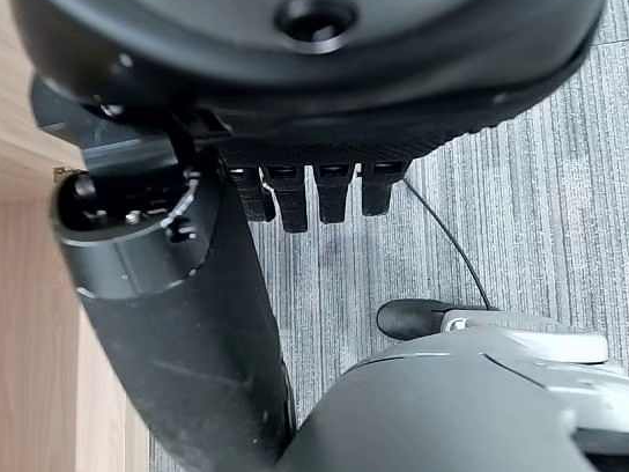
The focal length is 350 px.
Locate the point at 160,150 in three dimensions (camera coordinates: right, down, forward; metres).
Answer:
(-0.026, -0.014, 0.057)

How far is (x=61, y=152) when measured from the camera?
47.2 cm

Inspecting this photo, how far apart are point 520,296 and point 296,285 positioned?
1.161 feet

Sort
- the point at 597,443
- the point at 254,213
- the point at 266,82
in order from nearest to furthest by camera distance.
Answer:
the point at 266,82 → the point at 597,443 → the point at 254,213

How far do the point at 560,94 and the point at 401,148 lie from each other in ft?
2.18

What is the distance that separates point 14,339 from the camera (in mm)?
599

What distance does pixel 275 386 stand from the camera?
9.2 centimetres

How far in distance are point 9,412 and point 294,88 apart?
2.764 ft

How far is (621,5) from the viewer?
1.943 feet

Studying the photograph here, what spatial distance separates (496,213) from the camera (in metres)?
0.58

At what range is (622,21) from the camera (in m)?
0.59

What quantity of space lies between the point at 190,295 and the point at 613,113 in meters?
0.73

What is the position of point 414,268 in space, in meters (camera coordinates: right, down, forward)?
(0.165, 0.055, 0.587)

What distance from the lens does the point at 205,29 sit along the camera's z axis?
41mm

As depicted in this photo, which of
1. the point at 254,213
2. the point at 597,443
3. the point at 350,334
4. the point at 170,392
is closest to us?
the point at 170,392

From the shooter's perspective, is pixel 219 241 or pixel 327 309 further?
pixel 327 309

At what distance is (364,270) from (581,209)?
335mm

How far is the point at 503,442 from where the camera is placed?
9.0cm

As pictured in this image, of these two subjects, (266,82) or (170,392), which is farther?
(170,392)

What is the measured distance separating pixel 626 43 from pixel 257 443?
785 millimetres

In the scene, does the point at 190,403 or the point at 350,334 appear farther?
the point at 350,334

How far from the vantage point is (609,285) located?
0.54 meters

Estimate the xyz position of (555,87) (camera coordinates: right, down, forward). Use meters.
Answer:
(0.037, -0.023, 0.057)
